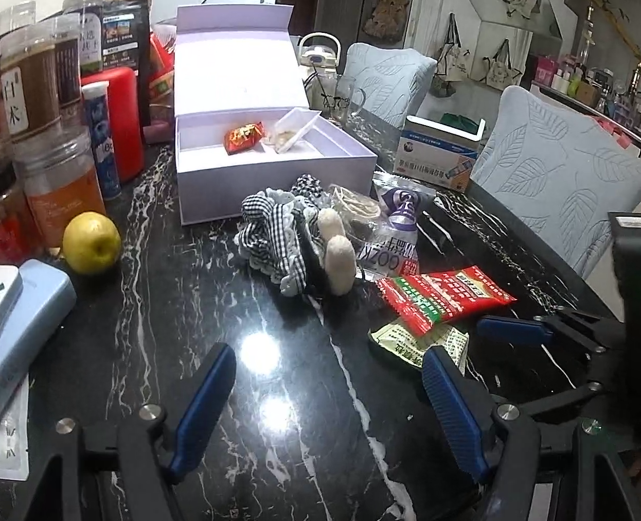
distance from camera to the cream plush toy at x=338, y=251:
21.0 cm.
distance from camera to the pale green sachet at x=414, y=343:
20.6 cm.
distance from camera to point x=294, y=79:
49.2 cm.
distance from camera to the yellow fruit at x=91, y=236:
20.4 cm.
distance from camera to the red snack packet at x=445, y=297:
23.0 cm.
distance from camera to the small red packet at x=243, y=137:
43.8 cm.
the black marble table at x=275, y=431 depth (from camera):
16.1 cm.
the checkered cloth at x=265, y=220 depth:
24.1 cm.
